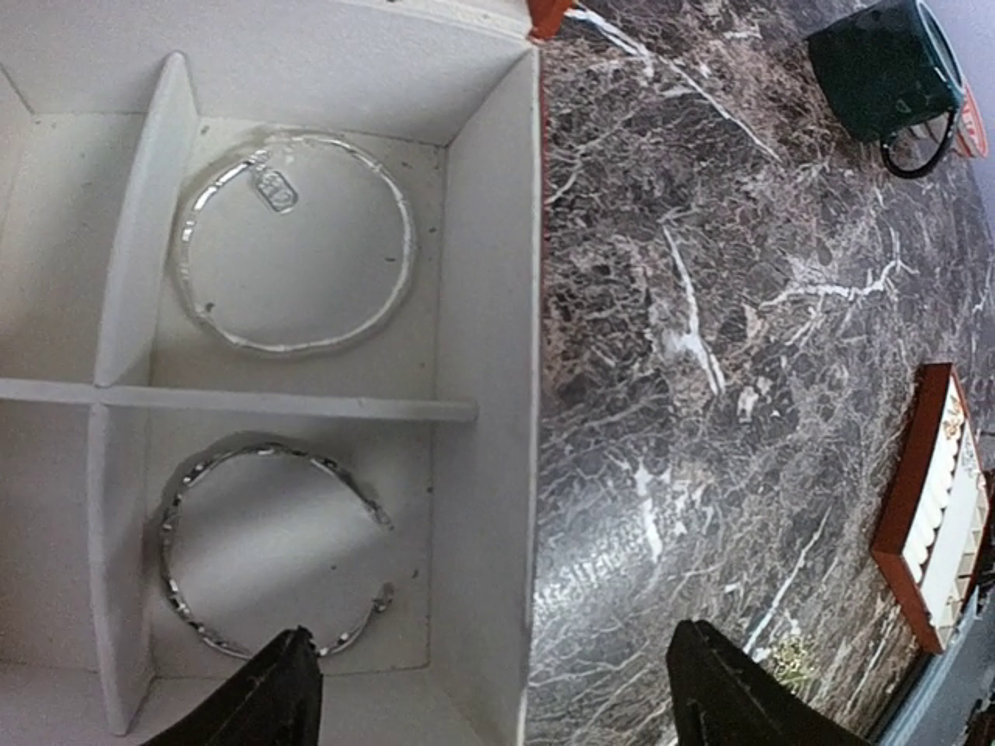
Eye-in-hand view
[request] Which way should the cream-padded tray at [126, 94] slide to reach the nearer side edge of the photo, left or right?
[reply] left
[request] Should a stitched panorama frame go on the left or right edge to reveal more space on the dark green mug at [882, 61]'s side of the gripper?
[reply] right
